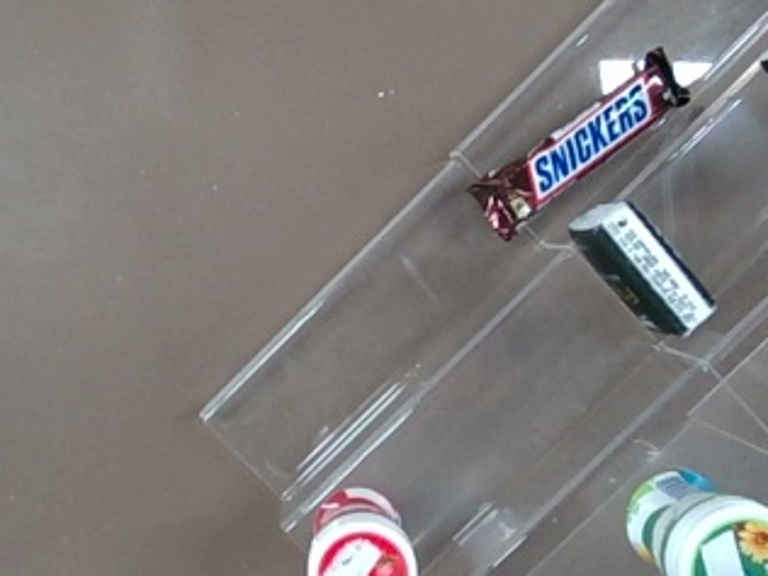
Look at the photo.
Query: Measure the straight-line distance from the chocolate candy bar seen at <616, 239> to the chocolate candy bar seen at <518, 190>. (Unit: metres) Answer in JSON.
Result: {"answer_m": 0.085}
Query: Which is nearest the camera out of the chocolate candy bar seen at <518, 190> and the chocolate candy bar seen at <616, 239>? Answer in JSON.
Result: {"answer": "chocolate candy bar seen at <616, 239>"}
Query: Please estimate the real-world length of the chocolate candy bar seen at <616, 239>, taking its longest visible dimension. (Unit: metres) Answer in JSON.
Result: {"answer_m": 0.077}
